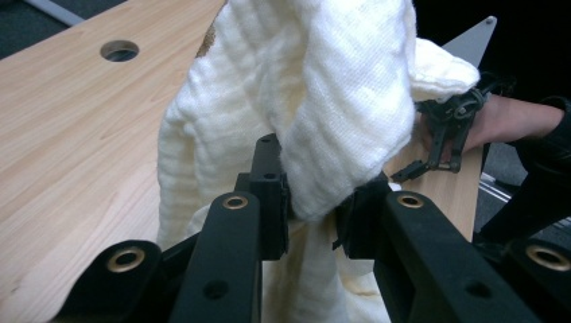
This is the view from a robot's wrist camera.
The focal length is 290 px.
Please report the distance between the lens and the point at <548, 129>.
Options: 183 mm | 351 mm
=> 351 mm
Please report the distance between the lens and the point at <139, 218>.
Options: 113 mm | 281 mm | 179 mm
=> 281 mm
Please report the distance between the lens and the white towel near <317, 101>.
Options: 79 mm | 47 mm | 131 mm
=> 79 mm
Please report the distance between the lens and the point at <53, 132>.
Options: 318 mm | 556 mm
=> 318 mm
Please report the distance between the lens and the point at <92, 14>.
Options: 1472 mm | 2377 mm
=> 1472 mm
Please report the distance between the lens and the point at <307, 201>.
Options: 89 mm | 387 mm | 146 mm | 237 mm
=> 89 mm
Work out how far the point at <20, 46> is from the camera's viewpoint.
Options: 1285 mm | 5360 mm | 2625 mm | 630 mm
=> 1285 mm
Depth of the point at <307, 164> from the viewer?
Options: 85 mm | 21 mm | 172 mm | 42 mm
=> 85 mm
